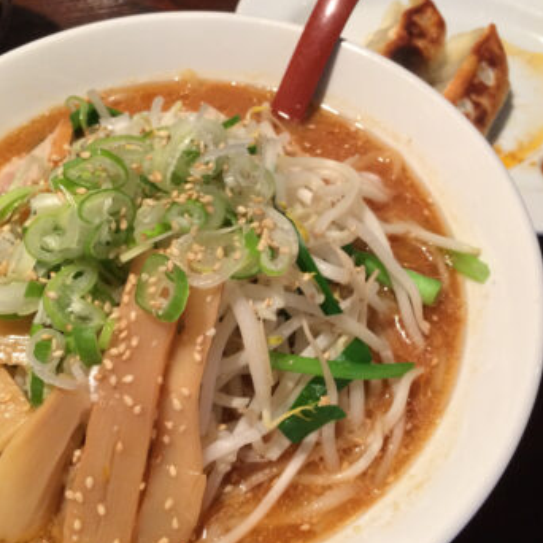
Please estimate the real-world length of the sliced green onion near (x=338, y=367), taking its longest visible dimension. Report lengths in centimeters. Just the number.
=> 4.2
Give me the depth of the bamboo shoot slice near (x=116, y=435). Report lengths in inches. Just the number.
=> 10.7
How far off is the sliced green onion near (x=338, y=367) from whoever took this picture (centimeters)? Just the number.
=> 29.8
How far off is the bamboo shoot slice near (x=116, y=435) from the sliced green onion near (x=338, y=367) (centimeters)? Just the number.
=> 6.9
